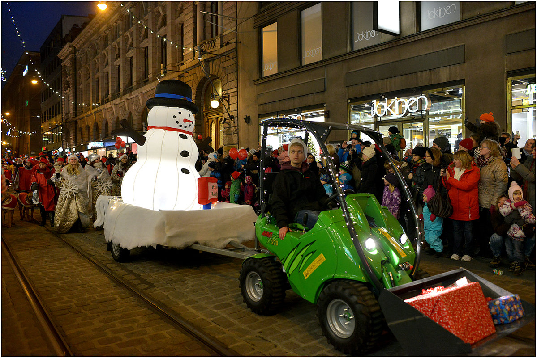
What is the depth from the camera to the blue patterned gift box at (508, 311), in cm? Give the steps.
Opposite edges: (490, 314), (522, 304)
True span across the line of sight: about 28.3 cm
Apparent span = sqrt((522 - 490)^2 + (314 - 304)^2) = 34 px
Focal length: about 380 px
Distance from the camera = focal length * true span / apparent span = 380 * 28.3 / 34 = 316.3 cm
